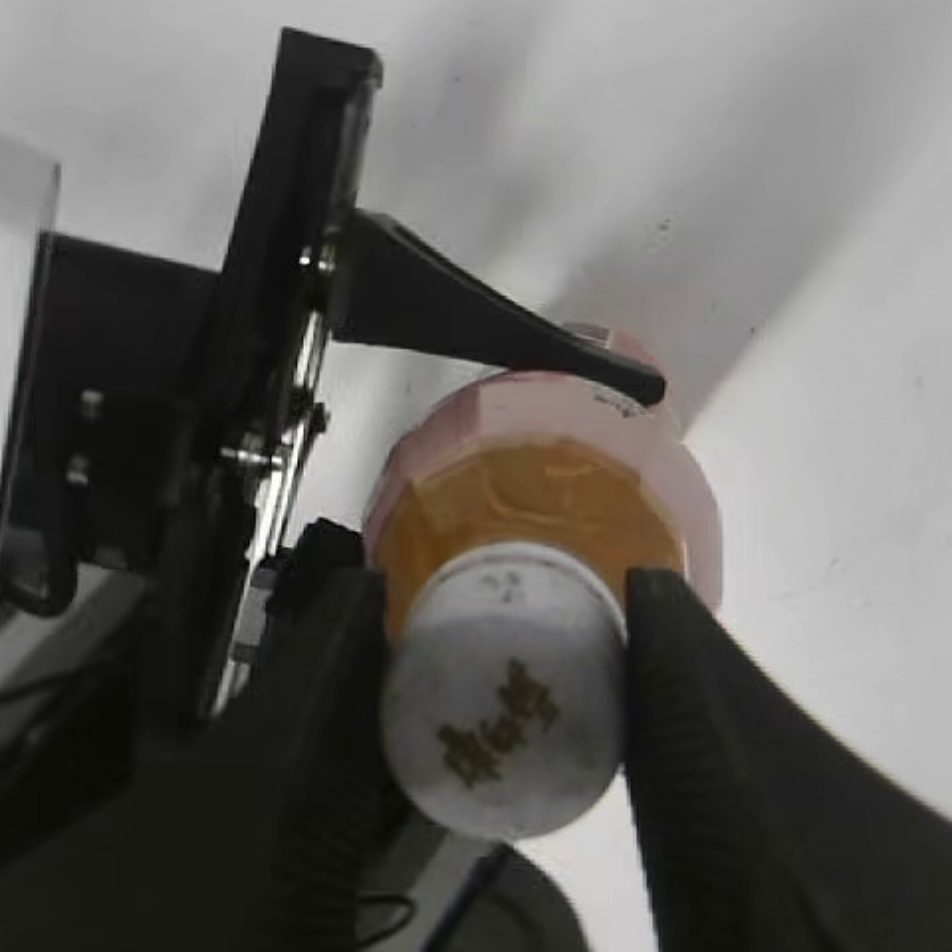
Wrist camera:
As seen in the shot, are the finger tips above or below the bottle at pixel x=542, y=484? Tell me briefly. In the shot, the finger tips are below the bottle at pixel x=542, y=484.
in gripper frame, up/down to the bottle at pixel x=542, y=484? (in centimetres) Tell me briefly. Approximately 0.9 cm up.
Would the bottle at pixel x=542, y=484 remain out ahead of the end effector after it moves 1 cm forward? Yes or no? Yes.
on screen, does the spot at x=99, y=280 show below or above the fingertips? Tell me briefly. In the shot, the spot at x=99, y=280 is above the fingertips.
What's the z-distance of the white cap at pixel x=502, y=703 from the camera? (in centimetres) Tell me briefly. Close to 10.5 cm.
